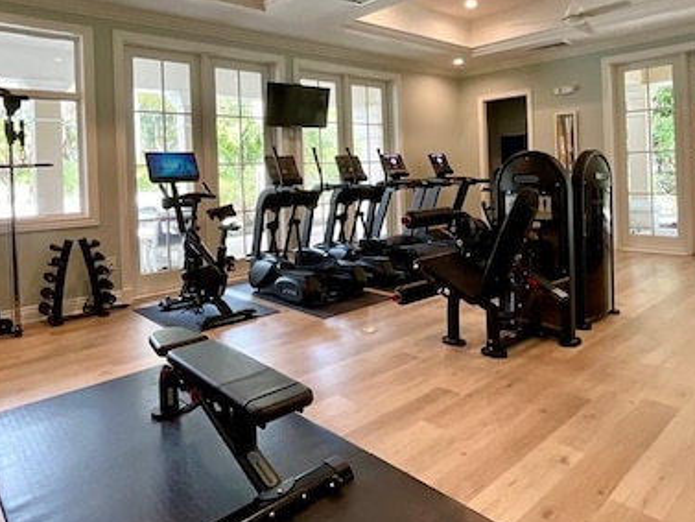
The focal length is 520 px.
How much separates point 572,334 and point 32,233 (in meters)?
4.82

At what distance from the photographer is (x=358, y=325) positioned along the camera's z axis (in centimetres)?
452

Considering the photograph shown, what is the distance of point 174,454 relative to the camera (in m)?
2.68

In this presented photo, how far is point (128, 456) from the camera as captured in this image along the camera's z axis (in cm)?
268

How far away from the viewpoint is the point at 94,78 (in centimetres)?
520

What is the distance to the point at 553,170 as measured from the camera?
3.82 metres

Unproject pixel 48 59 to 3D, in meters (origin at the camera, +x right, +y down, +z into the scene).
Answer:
(-2.95, -2.02, 5.10)

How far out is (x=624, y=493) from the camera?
216 cm

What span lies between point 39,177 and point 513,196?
450 centimetres

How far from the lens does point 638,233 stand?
24.3 ft

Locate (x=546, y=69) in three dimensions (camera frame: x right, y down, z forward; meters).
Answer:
(3.24, -3.12, 7.86)

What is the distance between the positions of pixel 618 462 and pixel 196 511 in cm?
180

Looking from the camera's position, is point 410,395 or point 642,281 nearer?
point 410,395

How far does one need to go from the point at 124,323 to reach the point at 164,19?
3242 millimetres

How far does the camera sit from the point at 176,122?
5945 mm

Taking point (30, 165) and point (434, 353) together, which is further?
point (30, 165)

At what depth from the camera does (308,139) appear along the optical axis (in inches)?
277

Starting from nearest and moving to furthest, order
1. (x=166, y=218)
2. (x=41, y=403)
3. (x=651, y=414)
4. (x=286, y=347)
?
(x=651, y=414)
(x=41, y=403)
(x=286, y=347)
(x=166, y=218)

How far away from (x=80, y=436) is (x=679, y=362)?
11.7ft

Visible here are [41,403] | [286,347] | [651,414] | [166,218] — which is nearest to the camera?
[651,414]

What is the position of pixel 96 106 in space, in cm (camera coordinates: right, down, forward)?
(-253, -160, 526)

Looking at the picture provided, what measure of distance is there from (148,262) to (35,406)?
9.41ft

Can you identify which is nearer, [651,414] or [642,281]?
[651,414]
